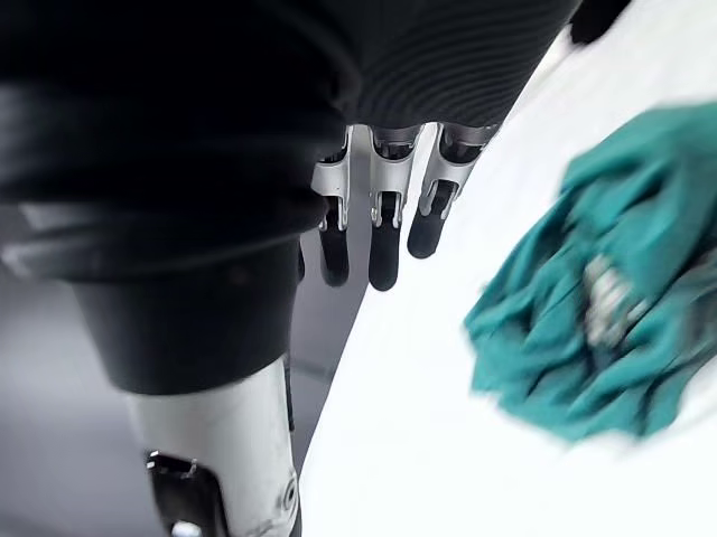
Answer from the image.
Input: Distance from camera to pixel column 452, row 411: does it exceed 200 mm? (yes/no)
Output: Yes
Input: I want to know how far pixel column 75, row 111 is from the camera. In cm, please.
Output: From where the picture was taken, pixel column 75, row 111 is about 4.5 cm away.
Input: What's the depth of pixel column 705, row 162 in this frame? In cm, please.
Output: From where the picture was taken, pixel column 705, row 162 is about 17.7 cm away.
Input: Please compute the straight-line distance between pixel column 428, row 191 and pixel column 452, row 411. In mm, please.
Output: The real-world distance between pixel column 428, row 191 and pixel column 452, row 411 is approximately 377 mm.
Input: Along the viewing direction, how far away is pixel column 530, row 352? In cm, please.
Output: Looking through the camera, pixel column 530, row 352 is about 25.7 cm away.
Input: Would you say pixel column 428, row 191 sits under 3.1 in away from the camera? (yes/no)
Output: No
